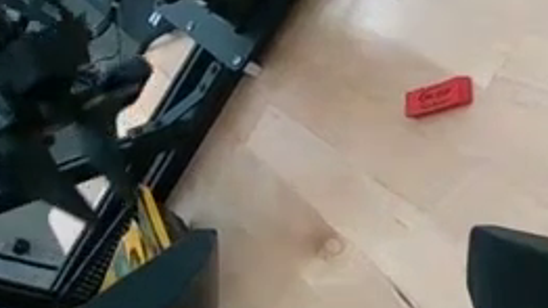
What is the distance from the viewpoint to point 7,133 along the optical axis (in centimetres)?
45.7

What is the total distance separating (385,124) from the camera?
50.6 cm

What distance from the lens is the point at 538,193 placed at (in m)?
0.404

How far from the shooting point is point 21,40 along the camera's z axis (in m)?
0.461

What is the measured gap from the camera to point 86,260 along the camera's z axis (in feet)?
2.182

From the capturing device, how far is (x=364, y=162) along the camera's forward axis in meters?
0.509

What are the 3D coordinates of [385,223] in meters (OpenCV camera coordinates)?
(0.079, 0.048, 0.475)

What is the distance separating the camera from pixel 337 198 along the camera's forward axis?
515mm

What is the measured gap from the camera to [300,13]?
626 mm

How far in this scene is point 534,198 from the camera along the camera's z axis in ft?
1.325

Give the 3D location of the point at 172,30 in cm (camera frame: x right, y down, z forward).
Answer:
(-11.4, -13.9, 76.3)

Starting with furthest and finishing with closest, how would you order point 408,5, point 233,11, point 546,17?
1. point 233,11
2. point 408,5
3. point 546,17

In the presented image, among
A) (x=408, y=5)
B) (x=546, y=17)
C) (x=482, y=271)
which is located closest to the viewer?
(x=482, y=271)

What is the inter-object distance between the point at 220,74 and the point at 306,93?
0.336 feet

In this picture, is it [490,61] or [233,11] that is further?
[233,11]

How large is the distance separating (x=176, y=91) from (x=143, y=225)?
0.164 meters

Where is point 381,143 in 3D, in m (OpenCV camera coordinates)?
(0.080, -0.008, 0.504)

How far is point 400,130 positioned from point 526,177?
0.352 ft

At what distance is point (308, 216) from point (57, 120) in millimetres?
199

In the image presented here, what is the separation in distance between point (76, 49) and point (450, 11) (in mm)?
273

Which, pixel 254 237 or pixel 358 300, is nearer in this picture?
pixel 358 300

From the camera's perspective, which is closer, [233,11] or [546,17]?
[546,17]

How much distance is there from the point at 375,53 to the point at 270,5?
0.134 metres
